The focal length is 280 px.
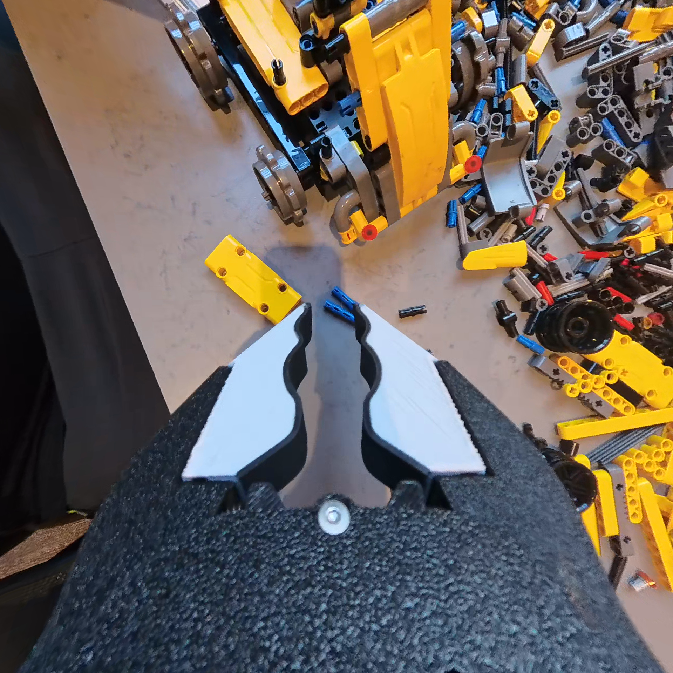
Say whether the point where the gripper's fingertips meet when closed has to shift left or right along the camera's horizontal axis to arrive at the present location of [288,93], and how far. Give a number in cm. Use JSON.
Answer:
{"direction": "left", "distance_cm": 2.2}

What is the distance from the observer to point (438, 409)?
0.079 m

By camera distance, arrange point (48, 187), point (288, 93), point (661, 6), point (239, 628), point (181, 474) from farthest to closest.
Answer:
point (48, 187) → point (661, 6) → point (288, 93) → point (181, 474) → point (239, 628)

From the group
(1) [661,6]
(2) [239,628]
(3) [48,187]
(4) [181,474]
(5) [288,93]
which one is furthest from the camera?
(3) [48,187]

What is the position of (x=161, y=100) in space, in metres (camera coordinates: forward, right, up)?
(0.170, -0.106, 0.142)

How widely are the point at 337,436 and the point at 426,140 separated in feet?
0.523

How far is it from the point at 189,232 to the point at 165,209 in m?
0.020

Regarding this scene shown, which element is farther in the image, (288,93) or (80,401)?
(80,401)

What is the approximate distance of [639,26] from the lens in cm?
16.6

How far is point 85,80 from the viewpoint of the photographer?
0.555 ft

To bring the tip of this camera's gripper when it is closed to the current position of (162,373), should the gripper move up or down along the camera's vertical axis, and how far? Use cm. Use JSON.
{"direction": "down", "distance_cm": 3.7}

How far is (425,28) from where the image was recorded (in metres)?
0.099

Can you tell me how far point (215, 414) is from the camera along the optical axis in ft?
0.251

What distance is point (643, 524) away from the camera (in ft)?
0.573

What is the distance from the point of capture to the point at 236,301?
0.173m

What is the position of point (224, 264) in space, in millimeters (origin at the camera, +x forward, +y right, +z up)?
(165, -66, 42)

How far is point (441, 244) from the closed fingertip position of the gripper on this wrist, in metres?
0.081

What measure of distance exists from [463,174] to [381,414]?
5.56 inches

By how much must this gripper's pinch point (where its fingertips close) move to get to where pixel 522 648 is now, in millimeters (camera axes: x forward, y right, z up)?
(-115, 26, -56)

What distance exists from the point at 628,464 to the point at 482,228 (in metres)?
0.169

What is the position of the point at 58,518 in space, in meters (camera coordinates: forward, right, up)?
(0.264, -0.260, -0.171)

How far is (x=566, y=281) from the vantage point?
163 mm

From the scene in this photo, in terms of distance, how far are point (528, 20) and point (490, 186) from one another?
0.341ft

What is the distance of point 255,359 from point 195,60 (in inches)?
6.18

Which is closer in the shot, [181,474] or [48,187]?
[181,474]

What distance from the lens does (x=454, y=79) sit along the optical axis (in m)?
0.146
